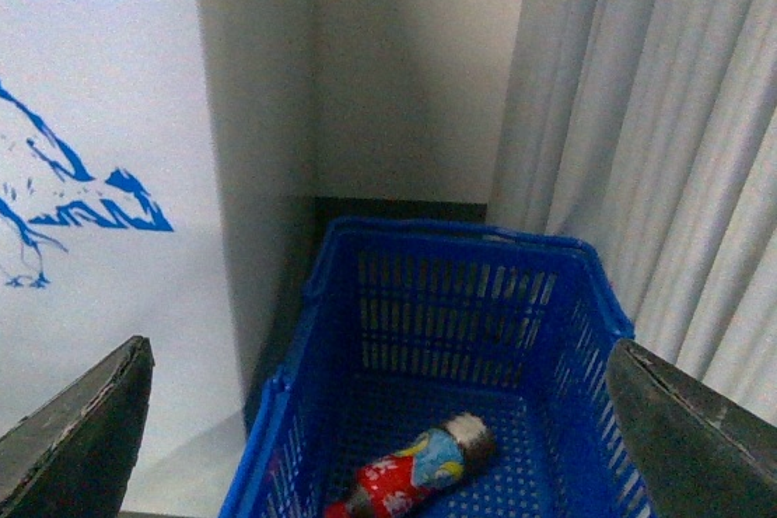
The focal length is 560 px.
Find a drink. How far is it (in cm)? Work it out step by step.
Location: (410, 475)
Edge pixels: (392, 452), (422, 502)
Apparent span = √((422 − 392)² + (502 − 452)²) = 58 px
Real span ≈ 6.2 cm
Distance from the camera = focal length × real span ÷ apparent span = 560 × 6.2 ÷ 58 = 59.9 cm
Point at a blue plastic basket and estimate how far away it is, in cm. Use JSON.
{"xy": [469, 297], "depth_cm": 71.3}
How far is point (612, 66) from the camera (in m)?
0.538
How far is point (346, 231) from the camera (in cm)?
70.2
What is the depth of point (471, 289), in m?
0.705
